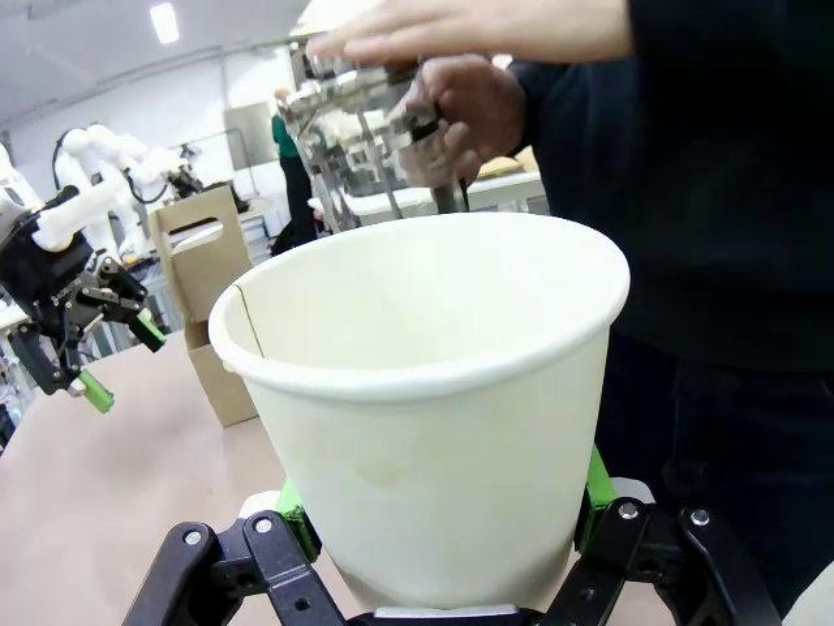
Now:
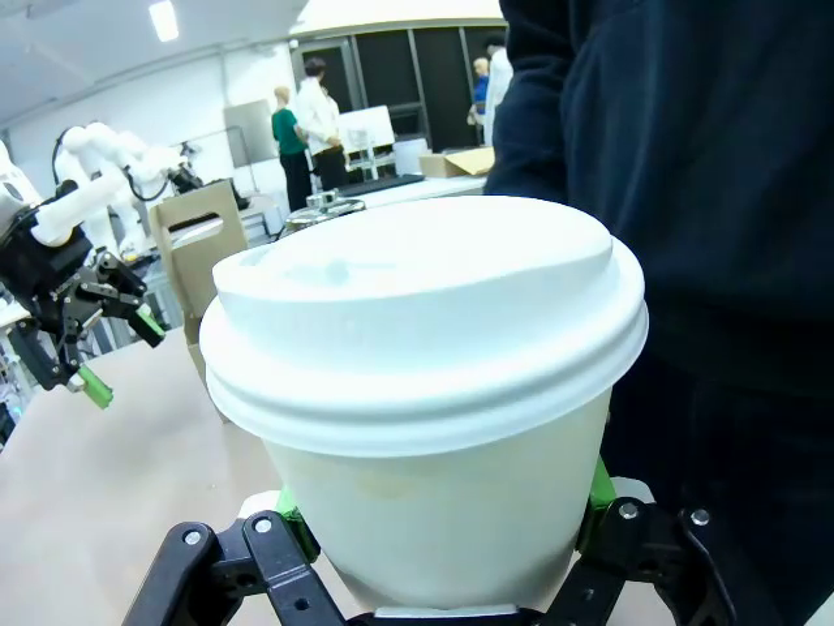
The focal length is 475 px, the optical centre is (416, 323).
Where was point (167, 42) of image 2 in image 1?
[167, 44]
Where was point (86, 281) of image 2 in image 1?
[87, 285]
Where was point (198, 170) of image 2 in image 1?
[198, 172]
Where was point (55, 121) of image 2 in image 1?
[55, 123]
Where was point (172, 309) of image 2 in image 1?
[172, 312]
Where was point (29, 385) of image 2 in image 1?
[28, 386]
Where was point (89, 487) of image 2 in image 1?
[89, 490]
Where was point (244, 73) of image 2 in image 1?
[244, 75]
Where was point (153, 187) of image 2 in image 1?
[153, 189]
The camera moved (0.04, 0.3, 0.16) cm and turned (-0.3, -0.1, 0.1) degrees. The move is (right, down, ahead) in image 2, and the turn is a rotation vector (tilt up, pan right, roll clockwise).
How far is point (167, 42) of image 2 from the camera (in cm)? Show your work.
Same point in image 1: (167, 44)
Lens distortion: too large to triangulate
Depth ≈ 400.5 cm
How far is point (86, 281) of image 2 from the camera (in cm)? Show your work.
Same point in image 1: (87, 285)
Lens distortion: too large to triangulate
Depth ≈ 35.6 cm
